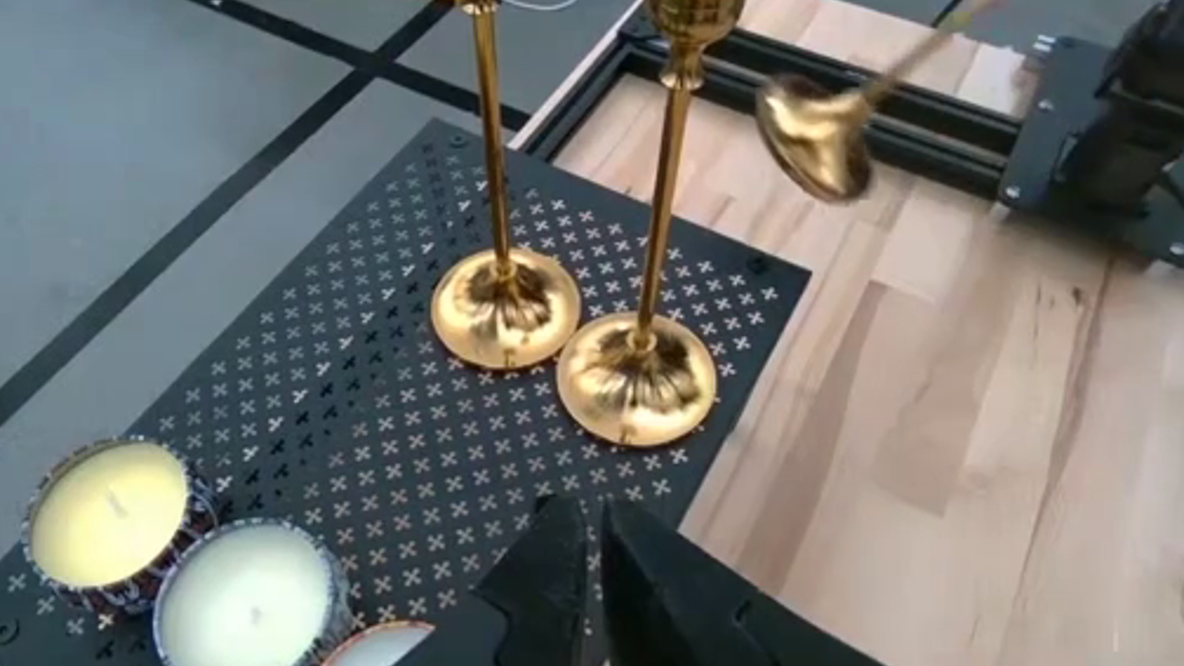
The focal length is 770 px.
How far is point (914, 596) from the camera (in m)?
0.416
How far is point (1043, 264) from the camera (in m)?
0.534
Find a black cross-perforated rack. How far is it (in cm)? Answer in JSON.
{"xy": [375, 443], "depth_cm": 31.7}
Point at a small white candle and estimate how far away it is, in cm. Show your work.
Location: (245, 598)
Opposite edges: (158, 602), (330, 602)
Size in the image = 330 - 158 = 172 px
Actual size ≈ 5.9 cm
Depth = focal length * actual size / size in the image = 770 * 5.9 / 172 = 26.4 cm
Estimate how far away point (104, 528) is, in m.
0.264
